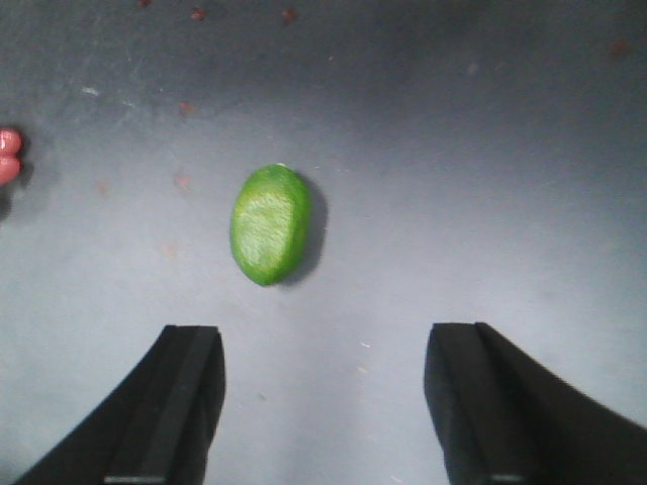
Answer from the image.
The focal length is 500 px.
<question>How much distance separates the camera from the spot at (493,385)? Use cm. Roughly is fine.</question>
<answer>approximately 9 centimeters</answer>
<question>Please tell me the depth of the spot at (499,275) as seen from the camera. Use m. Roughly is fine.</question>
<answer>approximately 0.34 meters</answer>
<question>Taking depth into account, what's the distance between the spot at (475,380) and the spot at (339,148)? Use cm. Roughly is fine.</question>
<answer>approximately 29 centimeters</answer>
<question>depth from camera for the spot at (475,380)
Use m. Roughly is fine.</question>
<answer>approximately 0.09 meters</answer>
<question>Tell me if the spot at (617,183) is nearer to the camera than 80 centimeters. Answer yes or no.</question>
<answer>yes</answer>
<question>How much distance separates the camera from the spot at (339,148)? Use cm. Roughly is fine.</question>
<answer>approximately 37 centimeters</answer>
